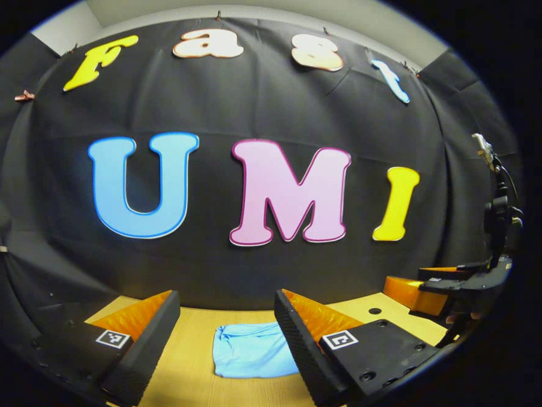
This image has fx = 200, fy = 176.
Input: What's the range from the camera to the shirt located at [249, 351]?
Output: Approx. 359 millimeters
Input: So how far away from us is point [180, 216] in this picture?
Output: Approx. 461 millimeters
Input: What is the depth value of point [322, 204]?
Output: Approx. 544 millimeters
